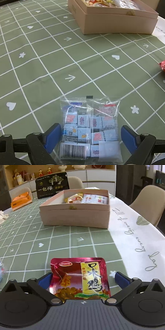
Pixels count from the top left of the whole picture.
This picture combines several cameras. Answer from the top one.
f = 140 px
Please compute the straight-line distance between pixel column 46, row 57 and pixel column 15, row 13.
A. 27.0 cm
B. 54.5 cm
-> A
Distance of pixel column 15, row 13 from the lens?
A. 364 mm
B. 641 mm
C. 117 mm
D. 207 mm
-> A
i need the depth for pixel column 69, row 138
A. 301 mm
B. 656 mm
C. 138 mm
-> C
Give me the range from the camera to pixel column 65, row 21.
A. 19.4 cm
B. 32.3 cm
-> B
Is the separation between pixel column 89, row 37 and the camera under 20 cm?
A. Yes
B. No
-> B
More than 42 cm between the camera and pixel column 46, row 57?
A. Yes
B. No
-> B
